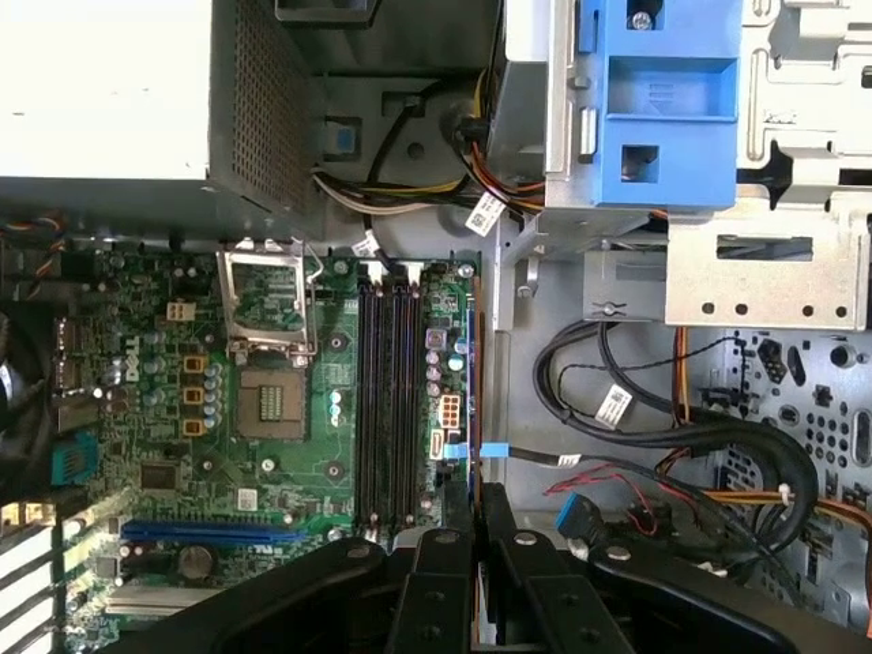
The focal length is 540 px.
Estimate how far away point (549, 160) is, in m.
0.16
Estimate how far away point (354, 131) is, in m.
0.32
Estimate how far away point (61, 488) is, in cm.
30.8
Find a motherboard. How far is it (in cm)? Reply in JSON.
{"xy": [279, 402], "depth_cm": 31.4}
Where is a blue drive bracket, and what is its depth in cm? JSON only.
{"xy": [664, 55], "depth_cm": 15.2}
